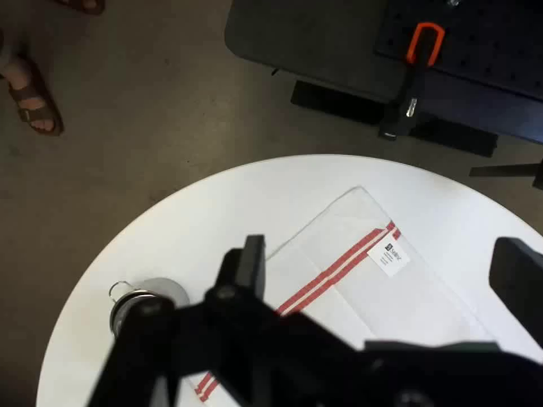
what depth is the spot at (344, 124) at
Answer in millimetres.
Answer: Approximately 1383 millimetres.
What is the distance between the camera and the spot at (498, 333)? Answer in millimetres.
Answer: It's roughly 583 millimetres from the lens.
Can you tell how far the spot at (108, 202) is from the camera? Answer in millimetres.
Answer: 1535 millimetres or so.
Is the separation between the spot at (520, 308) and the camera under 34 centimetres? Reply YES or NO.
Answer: YES
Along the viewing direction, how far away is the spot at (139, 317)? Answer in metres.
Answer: Around 0.103 metres.
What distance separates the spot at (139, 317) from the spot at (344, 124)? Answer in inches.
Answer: About 52.8 inches apart.
